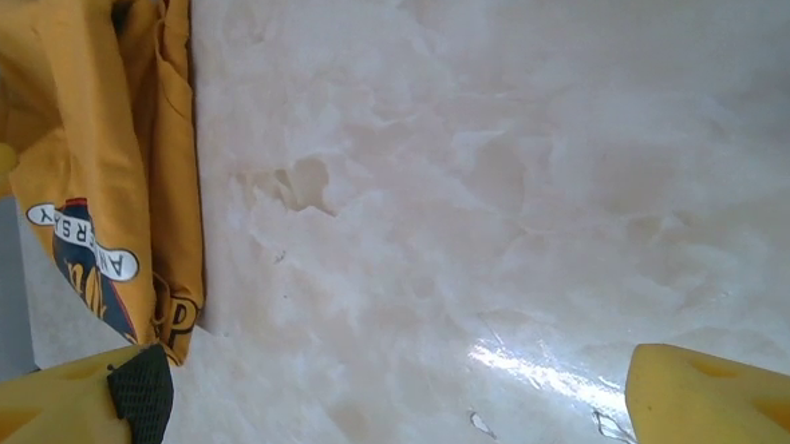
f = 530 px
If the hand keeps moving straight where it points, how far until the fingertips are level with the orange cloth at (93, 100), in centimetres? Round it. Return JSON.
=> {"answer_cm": 19}
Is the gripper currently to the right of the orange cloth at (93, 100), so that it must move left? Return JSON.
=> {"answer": true}
